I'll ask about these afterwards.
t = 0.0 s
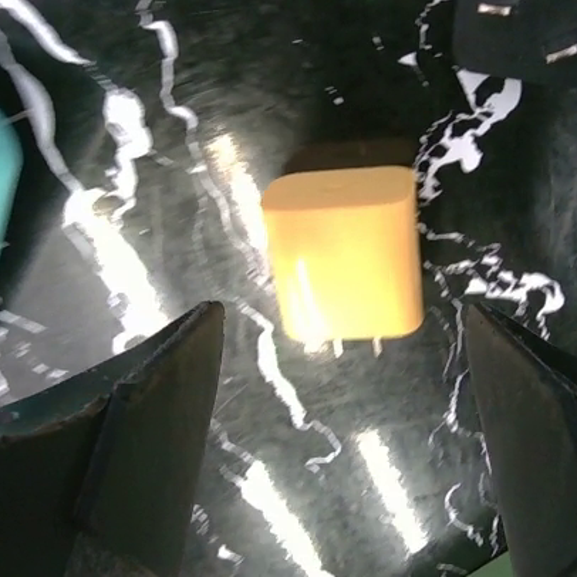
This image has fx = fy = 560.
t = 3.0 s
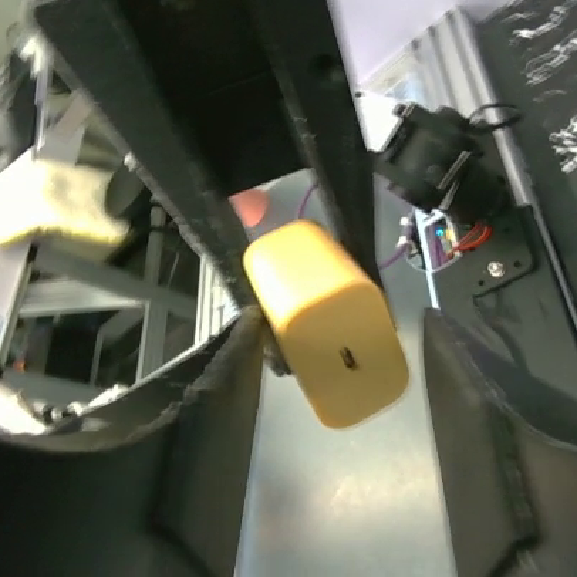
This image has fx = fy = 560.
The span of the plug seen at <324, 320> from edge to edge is 2.7 centimeters.
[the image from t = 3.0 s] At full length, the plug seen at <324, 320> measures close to 5.7 centimeters.
